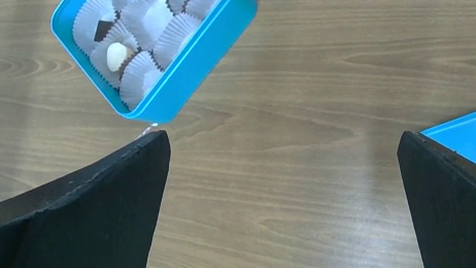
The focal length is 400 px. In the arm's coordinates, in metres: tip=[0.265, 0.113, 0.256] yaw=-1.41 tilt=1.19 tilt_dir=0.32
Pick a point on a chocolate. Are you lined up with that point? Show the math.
Chocolate: at (103, 28)
Going straight down, the gripper lands at: (375, 210)
Offset right in the image ≈ -0.295 m
Offset up in the image ≈ 0.216 m
Image right, in the arm's axes = (cos(yaw), sin(yaw)) = (cos(-1.41), sin(-1.41)) = (0.160, -0.987)
Image up, in the arm's axes = (-sin(yaw), cos(yaw)) = (0.987, 0.160)
Move = offset right · image right + offset up · image up = -0.295 · (0.160, -0.987) + 0.216 · (0.987, 0.160) = (0.166, 0.326) m
Goal = tip + move = (0.265, 0.113) + (0.166, 0.326) = (0.431, 0.439) m
Distance to move = √(0.166² + 0.326²) = 0.366 m
Lined up (within 0.02 m)? 0.366 ≥ 0.02, so no
